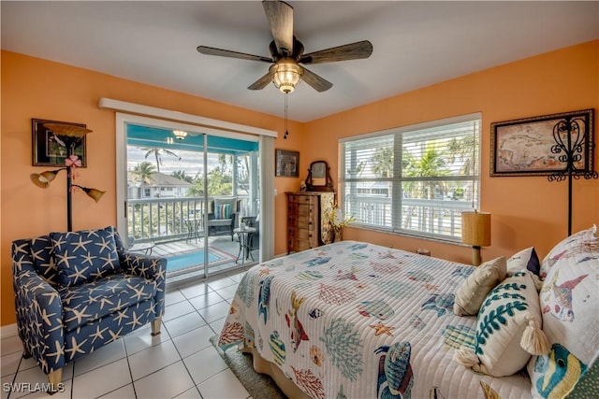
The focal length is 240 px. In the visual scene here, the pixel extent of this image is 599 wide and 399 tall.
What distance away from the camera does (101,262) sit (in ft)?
7.07

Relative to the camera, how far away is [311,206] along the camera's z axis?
12.8 feet

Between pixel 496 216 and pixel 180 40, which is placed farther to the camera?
pixel 496 216

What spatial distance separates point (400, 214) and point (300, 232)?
1633 millimetres

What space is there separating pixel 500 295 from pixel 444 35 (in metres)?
2.01

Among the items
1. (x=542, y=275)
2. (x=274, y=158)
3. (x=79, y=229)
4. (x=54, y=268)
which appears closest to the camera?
(x=542, y=275)

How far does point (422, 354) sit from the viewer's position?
3.19 feet

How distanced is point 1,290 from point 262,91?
3272 mm

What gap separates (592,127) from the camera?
6.53ft

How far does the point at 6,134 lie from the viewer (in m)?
2.11

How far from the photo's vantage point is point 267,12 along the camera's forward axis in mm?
1388

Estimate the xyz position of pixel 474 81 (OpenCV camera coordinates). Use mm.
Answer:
(1905, -1280, 2582)

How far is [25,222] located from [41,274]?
626 millimetres

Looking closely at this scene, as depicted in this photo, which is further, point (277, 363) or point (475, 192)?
point (475, 192)

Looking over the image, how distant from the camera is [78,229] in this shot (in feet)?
8.11

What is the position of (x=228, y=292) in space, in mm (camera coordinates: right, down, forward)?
(-907, 1201, 3053)

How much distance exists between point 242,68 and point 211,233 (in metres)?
2.56

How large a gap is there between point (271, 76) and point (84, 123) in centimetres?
210

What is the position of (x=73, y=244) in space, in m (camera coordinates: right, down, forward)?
(-1.97, 0.39, 2.08)

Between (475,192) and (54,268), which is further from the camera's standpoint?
(475,192)

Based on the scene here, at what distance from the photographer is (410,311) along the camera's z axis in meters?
1.30

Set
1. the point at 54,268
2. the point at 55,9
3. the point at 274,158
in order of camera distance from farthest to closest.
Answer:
the point at 274,158, the point at 54,268, the point at 55,9

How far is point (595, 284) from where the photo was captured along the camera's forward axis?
82 centimetres
